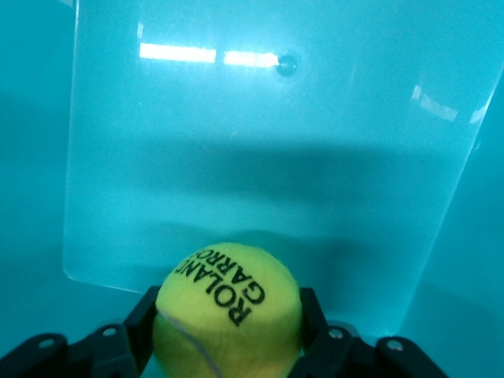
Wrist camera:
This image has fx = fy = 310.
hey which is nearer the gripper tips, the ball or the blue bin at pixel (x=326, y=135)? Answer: Comparing distances from the fingertips to the ball and to the blue bin, the shorter one belongs to the ball.
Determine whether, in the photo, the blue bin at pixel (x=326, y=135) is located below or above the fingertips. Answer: The blue bin at pixel (x=326, y=135) appears above the fingertips in the photo.
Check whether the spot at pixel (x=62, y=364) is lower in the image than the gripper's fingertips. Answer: Yes.
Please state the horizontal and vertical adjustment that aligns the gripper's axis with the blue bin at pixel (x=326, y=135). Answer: Aligning the claw with the blue bin at pixel (x=326, y=135) in the tool frame takes 4.9 cm to the right and 8.8 cm up.
